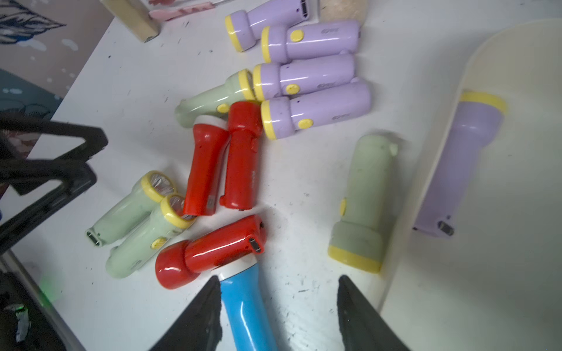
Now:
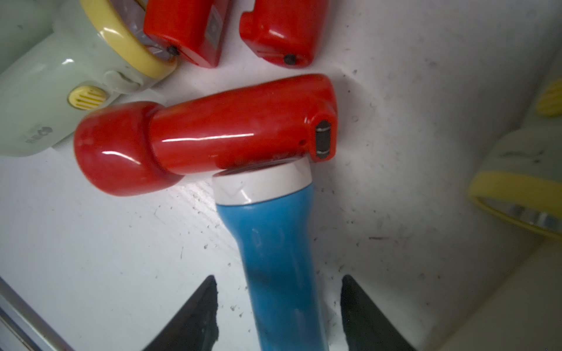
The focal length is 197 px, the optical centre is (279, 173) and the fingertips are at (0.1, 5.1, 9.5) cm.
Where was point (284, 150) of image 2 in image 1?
[240, 252]
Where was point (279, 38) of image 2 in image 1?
[234, 206]
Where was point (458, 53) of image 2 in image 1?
[317, 188]
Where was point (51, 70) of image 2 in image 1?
[146, 234]
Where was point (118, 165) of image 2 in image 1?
[172, 273]
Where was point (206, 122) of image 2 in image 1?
[208, 245]
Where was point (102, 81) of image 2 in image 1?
[166, 235]
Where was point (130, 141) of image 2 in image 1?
[177, 260]
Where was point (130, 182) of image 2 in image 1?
[176, 281]
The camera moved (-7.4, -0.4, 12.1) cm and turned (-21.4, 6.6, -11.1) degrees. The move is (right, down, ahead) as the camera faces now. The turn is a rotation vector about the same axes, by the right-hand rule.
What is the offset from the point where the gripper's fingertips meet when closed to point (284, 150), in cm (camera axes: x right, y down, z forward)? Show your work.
Same point in image 1: (240, 252)
Lens distortion: small
With the camera's turn undone = (240, 252) rotated by (21.4, -6.6, 11.1) degrees = (212, 165)
Parallax in x = 212 - 284 = -72 px
Pixels from centre = 212 - 279 = -67 px
Depth = (focal length × move right - pixels from centre × move ahead) / parallax = (197 × (-7.4) - (-67) × 12.1) / (-72) = (-1457.8 - (-810.7)) / (-72) = -647.1 / (-72) = 9.0 cm
Right of the camera = (x - centre x) × depth / focal length = (284 - 279) × 9.0 / 197 = 0.2 cm
Down from the camera = (y - centre y) × depth / focal length = (150 - 173) × 9.0 / 197 = -1.1 cm
Offset = (right, down, depth) - fingertips = (0.2, -1.1, 9.0) - (0.1, 5.1, 9.5) = (0.1, -6.2, -0.5) cm
Between the fingers? no
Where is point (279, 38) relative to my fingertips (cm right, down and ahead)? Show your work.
Same point in image 1: (234, 206)
Lens distortion: small, but non-square pixels can throw off triangulation
Depth by eye ≈ 8.9 cm
Right of the camera ≈ 0.0 cm
Down from the camera ≈ -5.7 cm
Offset = (right, down, depth) - fingertips = (0.0, -5.7, 8.9) - (0.1, 5.1, 9.5) = (-0.1, -10.8, -0.6) cm
Between the fingers? no
